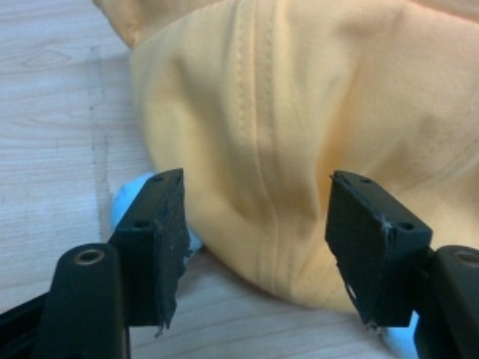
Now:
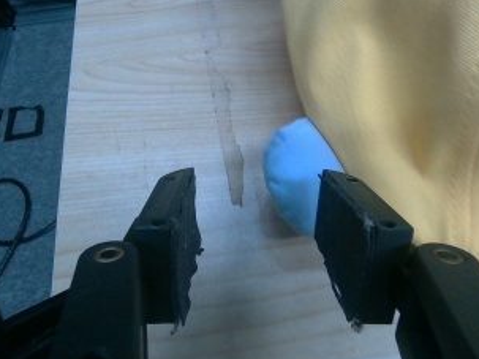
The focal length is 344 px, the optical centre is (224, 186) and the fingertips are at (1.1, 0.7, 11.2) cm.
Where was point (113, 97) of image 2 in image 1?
[1, 152]
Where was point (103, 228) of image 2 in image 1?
out of view
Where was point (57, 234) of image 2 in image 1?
out of view
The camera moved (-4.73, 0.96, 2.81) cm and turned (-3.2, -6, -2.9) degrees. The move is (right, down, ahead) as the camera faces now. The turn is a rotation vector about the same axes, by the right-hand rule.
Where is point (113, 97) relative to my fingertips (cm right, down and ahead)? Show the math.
Same point in image 1: (1, 152)
Lens distortion: small
Without the rotation = (1, 152) rotated by (3.2, 6, 2.9) degrees = (50, 125)
Shift in x = 50 - 113 = -63 px
Pixels from centre = 50 - 224 = -174 px
Depth = (focal length × move right - pixels from centre × move ahead) / shift = (344 × (-4.73) - (-174) × 2.81) / (-63) = (-1627.12 - (-488.94)) / (-63) = -1138.18 / (-63) = 18.1 cm
Right of the camera = (x - centre x) × depth / focal length = (113 - 224) × 18.1 / 344 = -5.8 cm
Down from the camera = (y - centre y) × depth / focal length = (97 - 186) × 18.1 / 344 = -4.7 cm
From the fingertips = (right, down, depth) - fingertips = (-5.8, -4.7, 18.1) - (1.1, 0.7, 11.2) = (-6.9, -5.4, 6.9) cm
Between the fingers? no
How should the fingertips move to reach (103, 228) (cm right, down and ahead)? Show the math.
Same point in image 1: out of view, so can't triangulate
Estimated depth ≈ 14.6 cm
Right of the camera = (x - centre x) × depth / focal length = (103 - 224) × 14.6 / 344 = -5.1 cm
Down from the camera = (y - centre y) × depth / focal length = (228 - 186) × 14.6 / 344 = 1.8 cm
From the fingertips = (right, down, depth) - fingertips = (-5.1, 1.8, 14.6) - (1.1, 0.7, 11.2) = (-6.2, 1.1, 3.4) cm
Between the fingers? no
